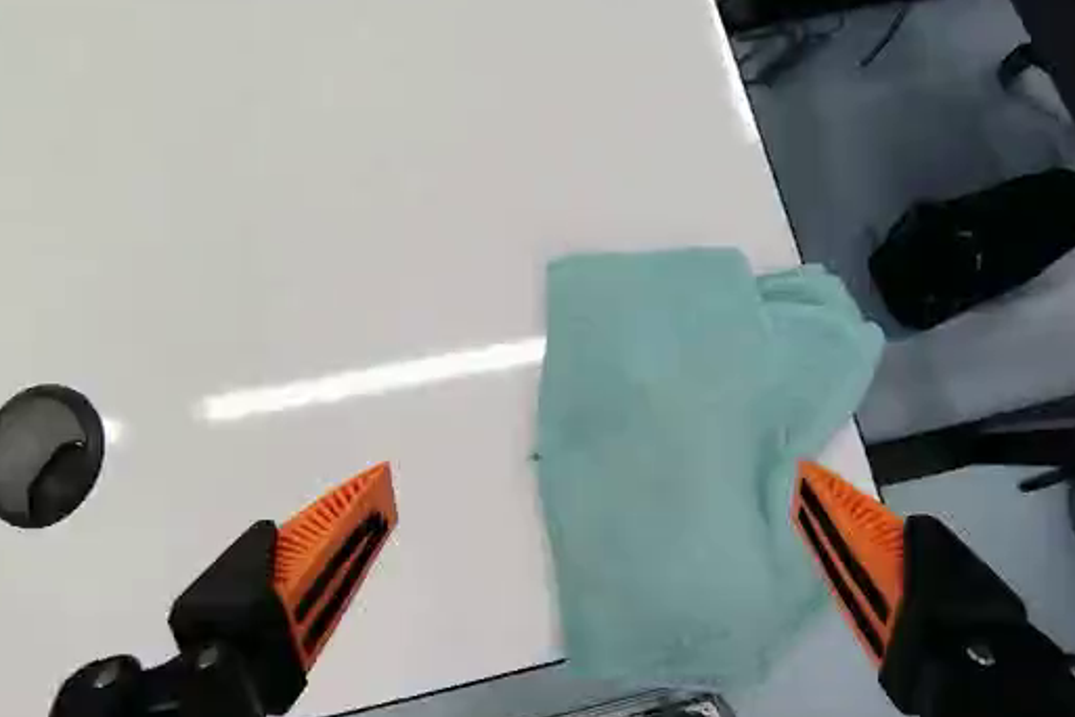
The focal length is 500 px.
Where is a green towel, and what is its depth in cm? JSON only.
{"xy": [665, 449], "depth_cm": 27.3}
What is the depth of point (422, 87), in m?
0.350
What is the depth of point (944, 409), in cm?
108.1
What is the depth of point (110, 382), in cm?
31.7
